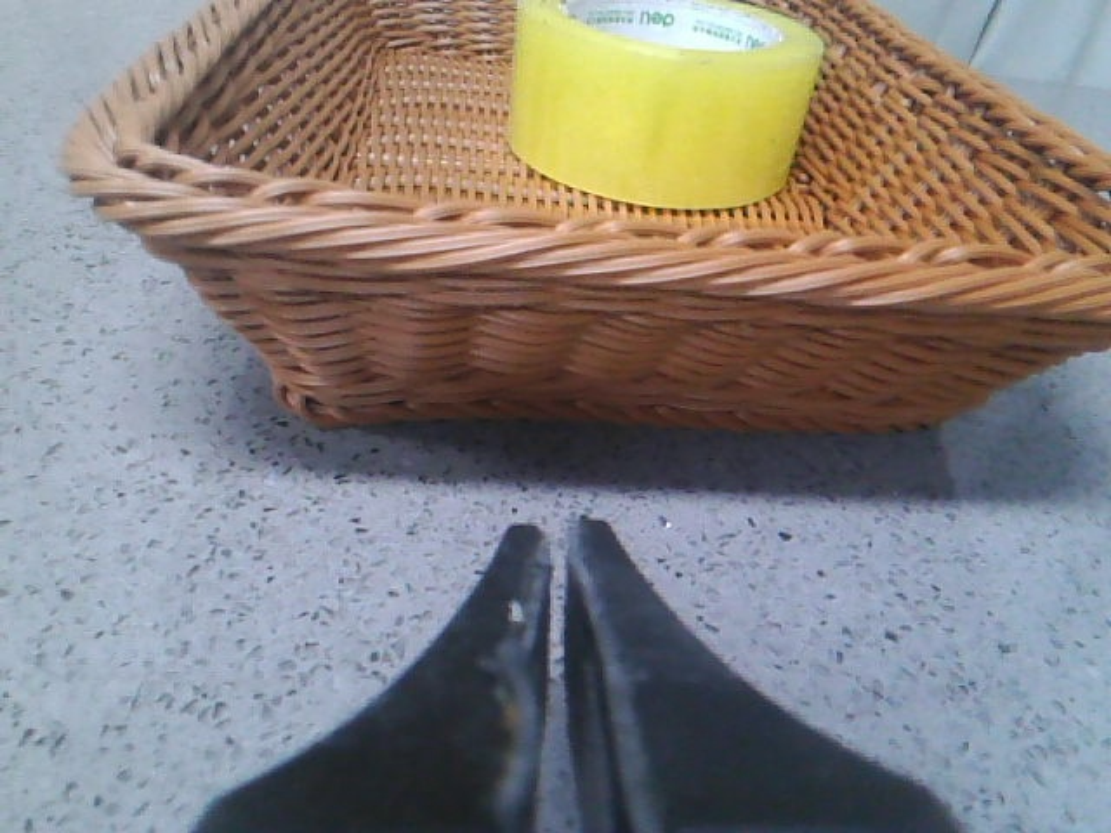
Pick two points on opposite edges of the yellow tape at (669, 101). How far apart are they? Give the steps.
Real size: about 10.4 cm
Edge pixels: (511, 104), (808, 104)
Size in the image = 808 - 511 = 297 px
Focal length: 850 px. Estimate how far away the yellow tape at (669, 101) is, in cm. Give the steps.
Distance = focal length * real size / size in the image = 850 * 10.4 / 297 = 29.8 cm
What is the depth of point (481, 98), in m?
0.37
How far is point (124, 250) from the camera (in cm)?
24.8
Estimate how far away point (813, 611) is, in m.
0.17
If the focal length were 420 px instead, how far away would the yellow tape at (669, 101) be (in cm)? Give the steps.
Distance = focal length * real size / size in the image = 420 * 10.4 / 297 = 14.7 cm
